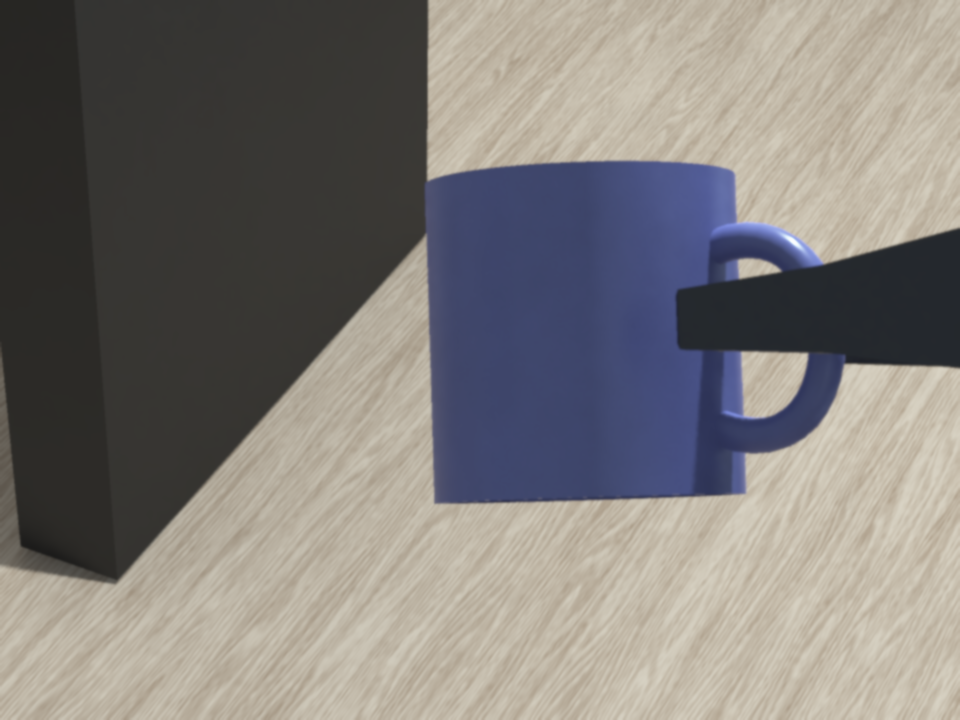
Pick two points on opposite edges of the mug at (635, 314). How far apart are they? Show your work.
Physical span ≈ 9.1 cm
Edges: (631, 161), (641, 498)
Span in the image = sqrt((641 - 631)^2 + (498 - 161)^2) = 337 px
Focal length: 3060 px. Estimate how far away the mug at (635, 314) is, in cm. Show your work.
Depth = focal length * physical span / span in the image = 3060 * 9.1 / 337 = 82.6 cm
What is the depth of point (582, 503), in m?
2.152
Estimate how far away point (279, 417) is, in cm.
222.5
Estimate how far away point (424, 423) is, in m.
2.222
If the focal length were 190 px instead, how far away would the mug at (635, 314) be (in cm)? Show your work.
Depth = focal length * physical span / span in the image = 190 * 9.1 / 337 = 5.1 cm
